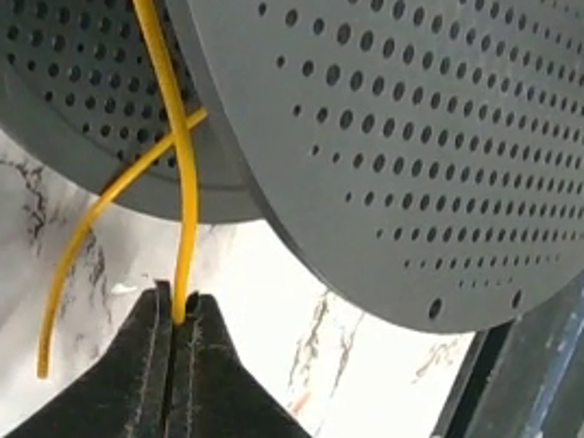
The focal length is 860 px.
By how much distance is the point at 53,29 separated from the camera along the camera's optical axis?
0.14 m

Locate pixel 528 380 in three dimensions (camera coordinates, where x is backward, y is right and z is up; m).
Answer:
(-0.374, 0.100, -0.069)

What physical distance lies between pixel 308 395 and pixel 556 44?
0.436ft

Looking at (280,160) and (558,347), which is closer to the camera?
(280,160)

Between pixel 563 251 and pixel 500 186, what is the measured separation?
3.6 cm

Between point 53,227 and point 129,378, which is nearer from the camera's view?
point 129,378

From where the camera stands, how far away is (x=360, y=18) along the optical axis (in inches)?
3.77

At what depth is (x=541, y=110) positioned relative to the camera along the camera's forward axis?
0.459 feet

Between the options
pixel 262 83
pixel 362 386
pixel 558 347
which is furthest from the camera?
pixel 558 347

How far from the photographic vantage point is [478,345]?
0.34 meters

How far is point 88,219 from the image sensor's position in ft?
0.53

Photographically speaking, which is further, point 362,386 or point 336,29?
point 362,386

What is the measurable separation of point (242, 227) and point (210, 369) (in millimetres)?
94

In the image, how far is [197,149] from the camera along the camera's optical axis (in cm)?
17.4

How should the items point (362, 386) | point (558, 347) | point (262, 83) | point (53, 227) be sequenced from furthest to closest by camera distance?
point (558, 347)
point (362, 386)
point (53, 227)
point (262, 83)

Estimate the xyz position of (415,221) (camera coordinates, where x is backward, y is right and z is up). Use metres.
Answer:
(-0.119, 0.017, 0.000)

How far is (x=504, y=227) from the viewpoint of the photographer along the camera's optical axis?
143 millimetres

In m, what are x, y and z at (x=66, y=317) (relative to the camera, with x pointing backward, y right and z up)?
(-0.163, -0.044, -0.019)

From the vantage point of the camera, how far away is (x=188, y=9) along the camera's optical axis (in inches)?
2.99

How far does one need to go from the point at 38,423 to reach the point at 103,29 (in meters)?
0.08

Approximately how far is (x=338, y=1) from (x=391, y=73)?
1.5cm

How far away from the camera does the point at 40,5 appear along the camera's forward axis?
0.449 feet

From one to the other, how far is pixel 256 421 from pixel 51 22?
80 millimetres
